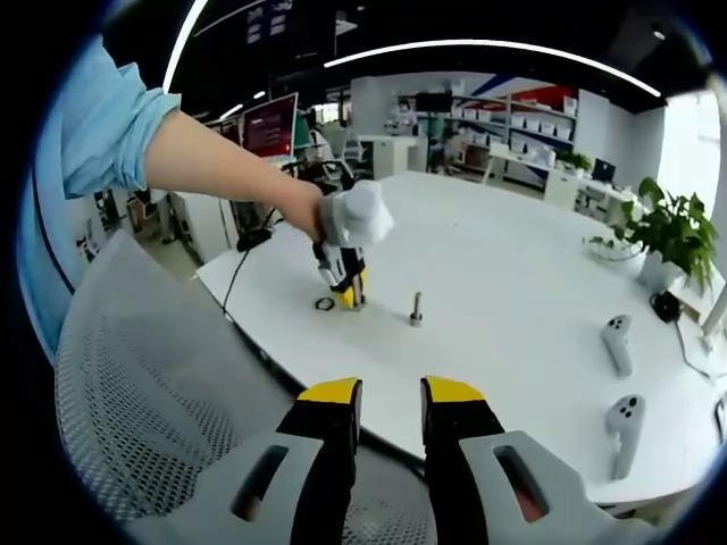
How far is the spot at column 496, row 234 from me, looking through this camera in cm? 63 centimetres
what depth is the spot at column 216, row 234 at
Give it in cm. 192 centimetres
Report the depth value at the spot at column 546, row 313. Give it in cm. 37 centimetres
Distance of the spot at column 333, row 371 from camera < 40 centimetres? Yes
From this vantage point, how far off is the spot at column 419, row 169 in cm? 396 centimetres
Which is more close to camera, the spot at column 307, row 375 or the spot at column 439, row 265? The spot at column 307, row 375
